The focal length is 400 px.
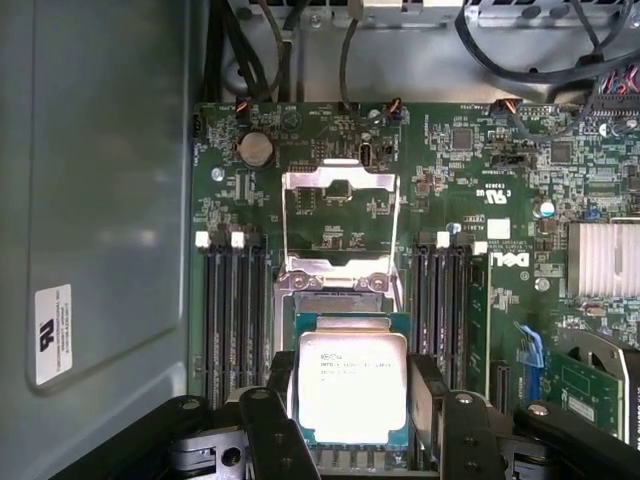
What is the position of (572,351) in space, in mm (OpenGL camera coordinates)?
(128, -54, -198)

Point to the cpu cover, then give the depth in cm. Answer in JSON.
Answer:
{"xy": [311, 180], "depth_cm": 20.5}

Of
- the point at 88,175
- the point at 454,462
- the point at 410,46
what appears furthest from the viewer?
the point at 410,46

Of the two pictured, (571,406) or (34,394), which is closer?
(34,394)

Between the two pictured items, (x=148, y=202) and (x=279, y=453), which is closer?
(x=279, y=453)

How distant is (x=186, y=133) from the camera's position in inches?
9.21

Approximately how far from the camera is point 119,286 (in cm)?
16.8

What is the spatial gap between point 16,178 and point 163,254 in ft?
0.341

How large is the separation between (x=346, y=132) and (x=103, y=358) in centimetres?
17.2

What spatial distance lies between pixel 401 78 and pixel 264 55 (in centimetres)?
9.0

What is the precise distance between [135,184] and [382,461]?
8.08 inches

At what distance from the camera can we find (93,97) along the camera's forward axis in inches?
5.51

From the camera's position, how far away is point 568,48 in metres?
0.246

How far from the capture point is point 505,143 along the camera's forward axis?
233 millimetres

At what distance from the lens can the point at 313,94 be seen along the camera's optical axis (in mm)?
252

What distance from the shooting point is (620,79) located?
22.6cm

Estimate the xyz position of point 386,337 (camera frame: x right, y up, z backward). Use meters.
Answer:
(0.025, -0.035, -0.150)

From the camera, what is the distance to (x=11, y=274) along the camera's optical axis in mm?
111
